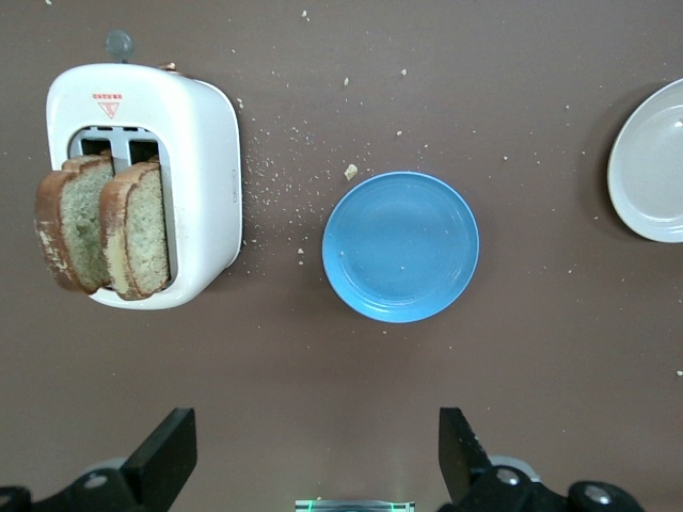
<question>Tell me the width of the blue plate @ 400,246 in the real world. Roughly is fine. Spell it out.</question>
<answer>Eight inches.</answer>
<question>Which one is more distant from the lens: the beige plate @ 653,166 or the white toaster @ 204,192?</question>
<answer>The beige plate.</answer>
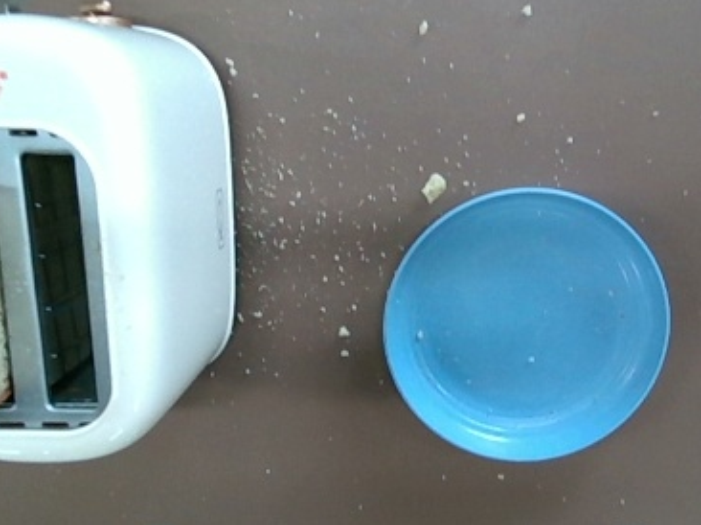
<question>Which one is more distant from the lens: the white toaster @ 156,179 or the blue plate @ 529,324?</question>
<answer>The blue plate.</answer>
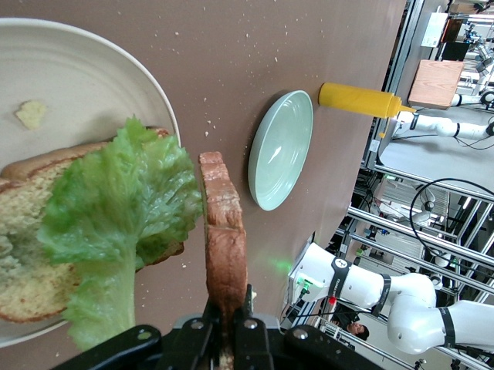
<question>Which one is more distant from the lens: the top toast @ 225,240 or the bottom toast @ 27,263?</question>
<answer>The bottom toast.</answer>
